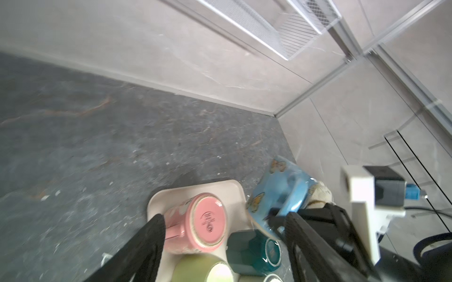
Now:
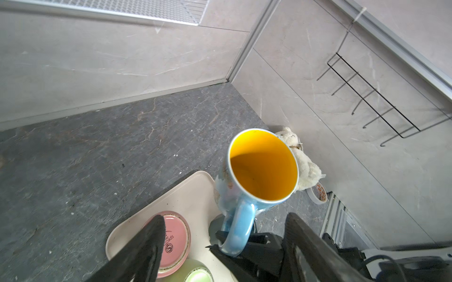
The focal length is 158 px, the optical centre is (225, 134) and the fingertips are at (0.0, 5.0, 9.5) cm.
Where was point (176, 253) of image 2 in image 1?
[214, 235]
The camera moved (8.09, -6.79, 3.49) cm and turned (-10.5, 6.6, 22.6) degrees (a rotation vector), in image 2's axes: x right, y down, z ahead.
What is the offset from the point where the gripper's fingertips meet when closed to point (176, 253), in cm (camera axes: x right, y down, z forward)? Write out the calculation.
In image 1: (214, 235)
Lens distortion: small
With the camera's turn undone = (214, 235) rotated by (10.5, -6.6, -22.6) degrees = (229, 199)
Shift in y = 199 - 253 = -54 px
Pixels from centre = 199 - 134 = 65 px
Depth = (focal length * move down - pixels from centre * move ahead) / shift = (158 * (-6.79) - 65 * 3.49) / (-54) = (-1072.82 - 226.85) / (-54) = -1299.67 / (-54) = 24.1 cm
Right of the camera ≈ -7.5 cm
Down from the camera ≈ 16.9 cm
Offset = (right, down, depth) - fingertips = (-7.5, 16.9, 24.1) - (0.0, 5.0, 9.5) = (-7.5, 11.9, 14.6) cm
If I closed now, would that point be between the fingertips? no
